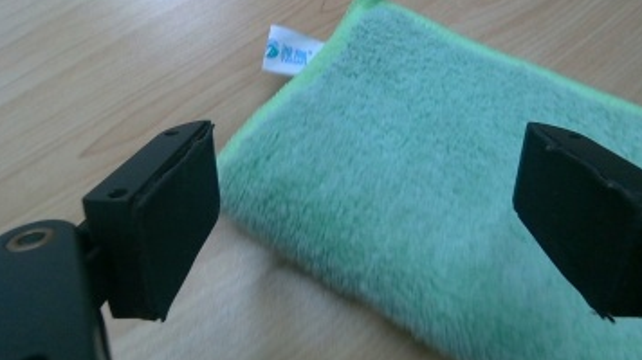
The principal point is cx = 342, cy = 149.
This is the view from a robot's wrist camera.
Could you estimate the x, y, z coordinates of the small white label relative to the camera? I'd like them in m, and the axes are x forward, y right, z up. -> (0.175, -0.022, 0.046)
